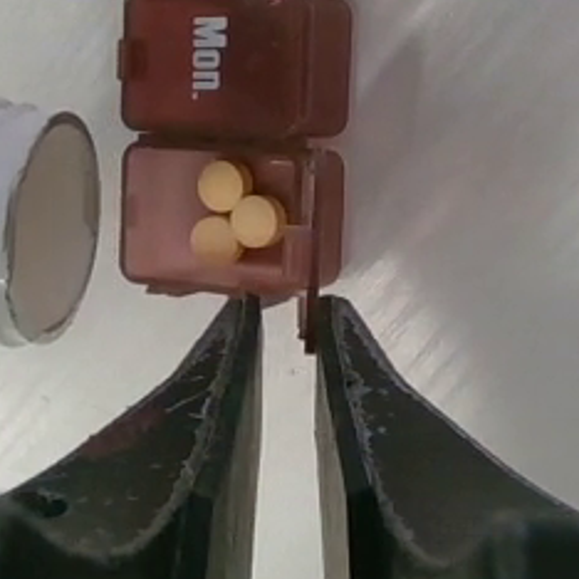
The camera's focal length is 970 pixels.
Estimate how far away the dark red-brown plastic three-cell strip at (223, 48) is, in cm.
18.4
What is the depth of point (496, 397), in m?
0.174
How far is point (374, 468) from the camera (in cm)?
8.3
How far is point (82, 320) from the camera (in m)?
0.215
